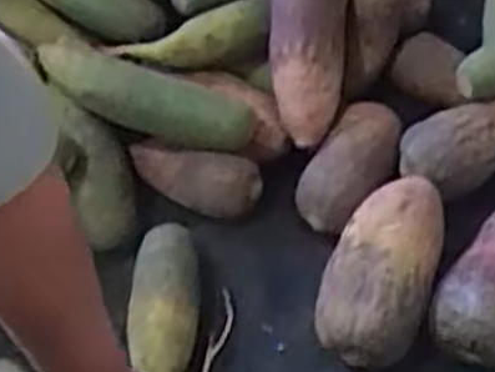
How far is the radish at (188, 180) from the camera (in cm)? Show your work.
Endpoints: (135, 169), (263, 187)
Actual span ≈ 11.7 cm
Apparent span = sqrt((263 - 135)^2 + (187 - 169)^2) = 129 px
Focal length ≈ 990 px
Distance from the camera = focal length * actual span / apparent span = 990 * 11.7 / 129 = 89.8 cm
